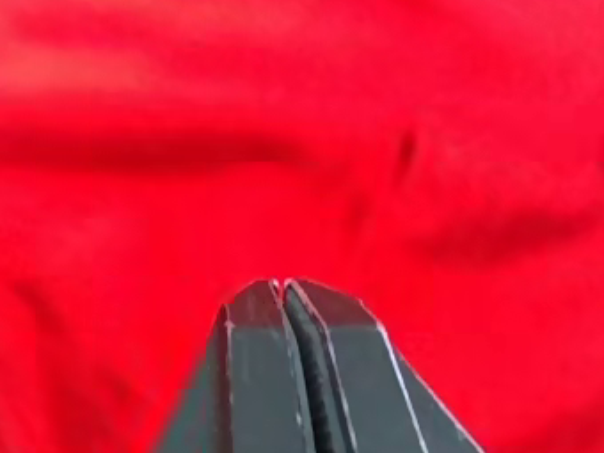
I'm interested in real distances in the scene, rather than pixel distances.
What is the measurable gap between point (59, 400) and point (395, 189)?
77mm

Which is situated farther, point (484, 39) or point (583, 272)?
point (484, 39)

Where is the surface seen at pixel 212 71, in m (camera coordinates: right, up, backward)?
(-0.021, 0.036, -0.162)

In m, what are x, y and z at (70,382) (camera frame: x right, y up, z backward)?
(-0.035, -0.024, -0.101)

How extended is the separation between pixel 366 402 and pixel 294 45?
127 mm

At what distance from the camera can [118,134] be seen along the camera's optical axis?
14.2 centimetres

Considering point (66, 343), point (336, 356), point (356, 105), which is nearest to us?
point (336, 356)

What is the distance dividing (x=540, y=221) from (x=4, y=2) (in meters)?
0.14

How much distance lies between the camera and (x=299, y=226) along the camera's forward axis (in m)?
0.14

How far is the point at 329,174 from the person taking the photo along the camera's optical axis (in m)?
0.14

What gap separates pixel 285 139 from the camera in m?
0.15

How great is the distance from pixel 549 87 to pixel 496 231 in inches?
2.30

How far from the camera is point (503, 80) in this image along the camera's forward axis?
179mm

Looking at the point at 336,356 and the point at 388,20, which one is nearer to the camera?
the point at 336,356

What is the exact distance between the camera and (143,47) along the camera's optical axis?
0.547ft

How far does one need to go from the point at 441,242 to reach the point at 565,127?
0.175 ft

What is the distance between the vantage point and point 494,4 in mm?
201

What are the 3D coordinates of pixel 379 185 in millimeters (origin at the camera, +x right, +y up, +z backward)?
(15, 8, -144)

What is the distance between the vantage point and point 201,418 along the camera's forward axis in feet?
0.21

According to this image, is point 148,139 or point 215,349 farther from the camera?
point 148,139

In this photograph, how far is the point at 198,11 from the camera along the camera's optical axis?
182 mm

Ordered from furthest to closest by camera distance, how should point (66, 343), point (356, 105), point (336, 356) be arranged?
point (356, 105) → point (66, 343) → point (336, 356)

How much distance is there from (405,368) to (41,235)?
0.08 meters
